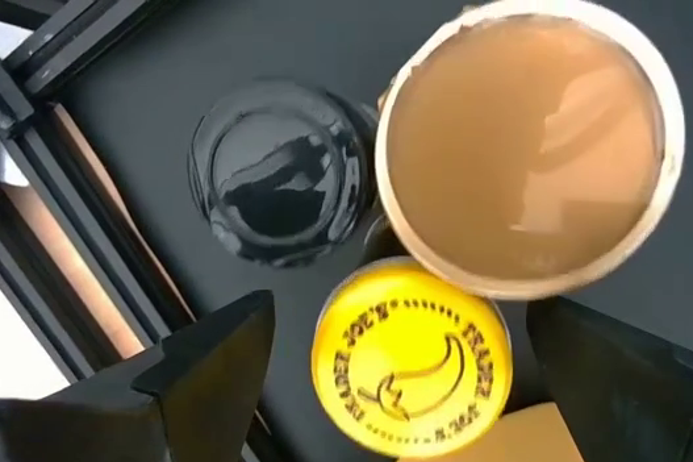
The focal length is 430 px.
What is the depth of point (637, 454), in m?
0.070
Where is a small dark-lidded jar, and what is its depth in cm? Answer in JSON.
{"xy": [282, 169], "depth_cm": 9.6}
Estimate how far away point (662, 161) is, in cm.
7.8
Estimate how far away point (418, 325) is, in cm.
9.7
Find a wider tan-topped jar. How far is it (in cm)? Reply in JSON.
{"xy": [526, 142], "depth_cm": 7.9}
